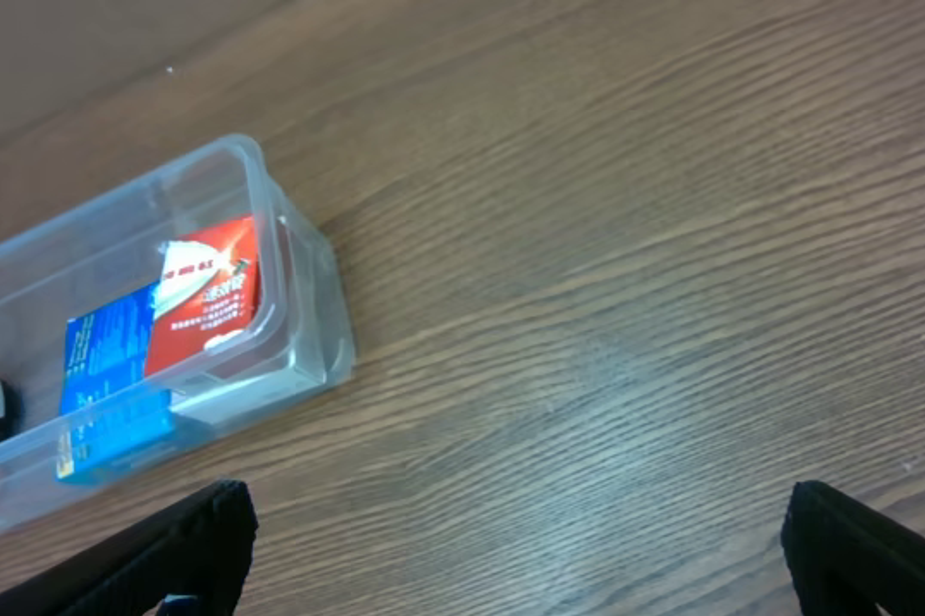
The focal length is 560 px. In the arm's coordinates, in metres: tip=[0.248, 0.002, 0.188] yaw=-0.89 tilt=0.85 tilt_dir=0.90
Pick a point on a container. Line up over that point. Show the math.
Container: pixel (86, 258)
Where the gripper would land: (607, 530)
Gap right in the picture ≈ -0.308 m
Gap up in the picture ≈ 0.155 m
Picture right, in the arm's axes = (cos(yaw), sin(yaw)) = (cos(-0.89), sin(-0.89)) = (0.629, -0.777)
Picture up, in the arm's axes = (-sin(yaw), cos(yaw)) = (0.777, 0.629)
Move = gap right × picture right + gap up × picture up = -0.308 × (0.629, -0.777) + 0.155 × (0.777, 0.629) = (-0.073, 0.337) m
New position = tip + move = (0.248, 0.002) + (-0.073, 0.337) = (0.175, 0.339) m
Distance to move = √((-0.073)² + 0.337²) = 0.345 m
Lined up to begin with (within 0.02 m)? 0.345 ≥ 0.02, so no
